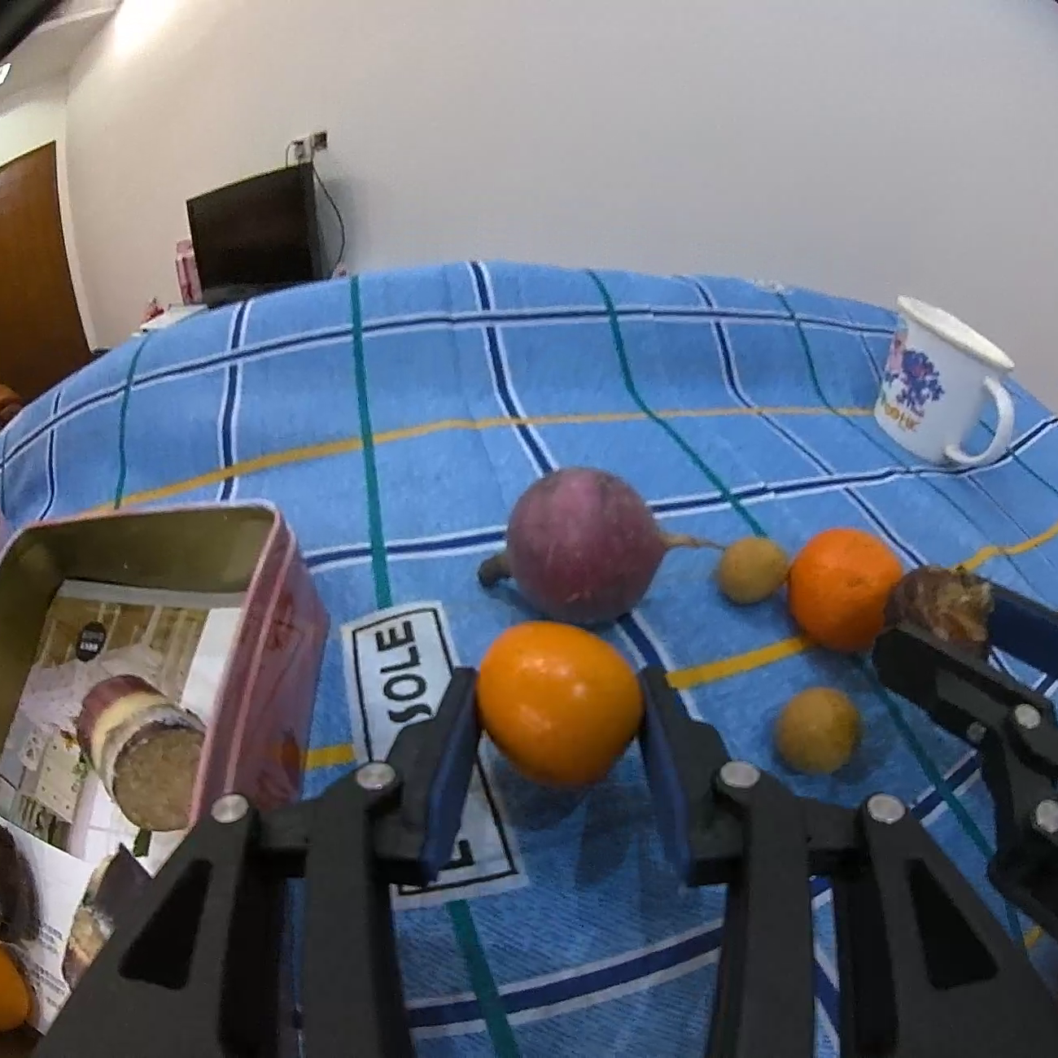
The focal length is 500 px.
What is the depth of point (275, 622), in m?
0.12
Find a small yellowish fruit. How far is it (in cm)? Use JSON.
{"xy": [755, 563], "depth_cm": 16.9}
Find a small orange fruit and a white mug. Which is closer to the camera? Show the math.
Small orange fruit: at (561, 703), depth ≈ 9.6 cm
White mug: at (940, 373), depth ≈ 23.8 cm
Depths: 9.6 < 23.8
Closer: small orange fruit
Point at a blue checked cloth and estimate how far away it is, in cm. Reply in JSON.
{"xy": [727, 398], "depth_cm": 29.9}
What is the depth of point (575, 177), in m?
0.99
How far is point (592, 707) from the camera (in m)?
0.10
